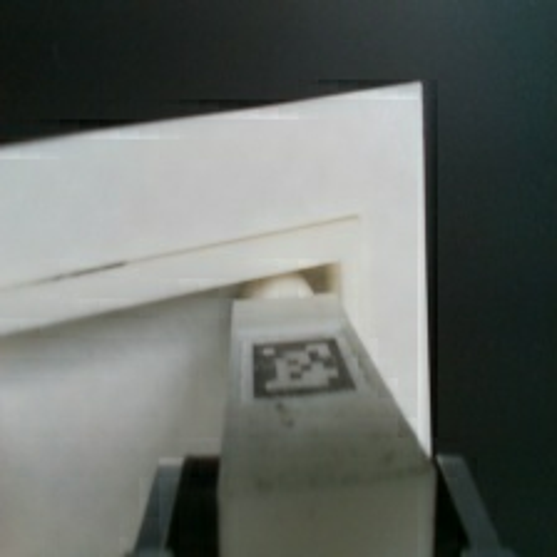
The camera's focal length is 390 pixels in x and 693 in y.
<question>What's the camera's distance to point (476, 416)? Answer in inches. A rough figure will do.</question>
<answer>The camera is 6in from point (476, 416).</answer>
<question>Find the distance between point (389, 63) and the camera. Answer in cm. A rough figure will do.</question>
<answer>The depth is 14cm.</answer>
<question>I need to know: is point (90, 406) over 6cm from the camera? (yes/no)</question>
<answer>Yes.</answer>
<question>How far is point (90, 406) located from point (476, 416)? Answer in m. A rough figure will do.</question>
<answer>Close to 0.15m.</answer>
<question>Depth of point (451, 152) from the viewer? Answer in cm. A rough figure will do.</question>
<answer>Estimated at 15cm.</answer>
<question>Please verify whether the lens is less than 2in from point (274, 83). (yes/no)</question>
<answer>No.</answer>
